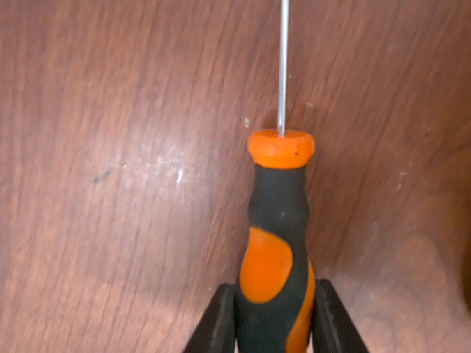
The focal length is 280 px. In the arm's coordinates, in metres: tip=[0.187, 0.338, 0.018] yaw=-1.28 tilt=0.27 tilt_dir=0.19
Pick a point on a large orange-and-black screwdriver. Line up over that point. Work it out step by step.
Large orange-and-black screwdriver: pixel (273, 297)
Spot straight below the gripper: (278, 300)
Gap right in the picture ≈ -0.002 m
Gap up in the picture ≈ 0.014 m
Picture right, in the arm's axes = (cos(yaw), sin(yaw)) = (cos(-1.28), sin(-1.28)) = (0.287, -0.958)
Picture up, in the arm's axes = (-sin(yaw), cos(yaw)) = (0.958, 0.287)
Move = gap right * picture right + gap up * picture up = -0.002 * (0.287, -0.958) + 0.014 * (0.958, 0.287) = (0.013, 0.006) m
Goal = tip + move = (0.187, 0.338) + (0.013, 0.006) = (0.200, 0.344) m
Length of the move = sqrt(0.013^2 + 0.006^2) = 0.014 m
Lined up to begin with (within 0.02 m)? 0.014 < 0.02, so yes
